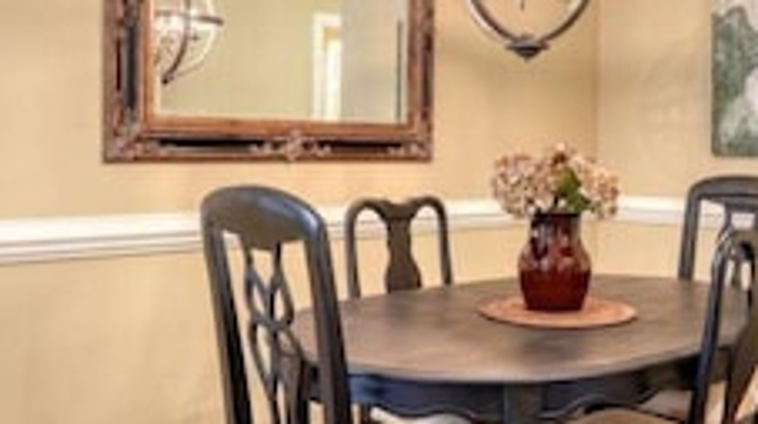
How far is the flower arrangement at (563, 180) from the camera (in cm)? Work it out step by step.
Edge pixels: (490, 180), (619, 182)
True size ≈ 31.6 cm
Size in pixels = √((619 − 490)² + (182 − 180)²) = 129 px
Focal length ≈ 930 px
Depth = focal length × true size ÷ size in pixels = 930 × 31.6 ÷ 129 = 227.8 cm
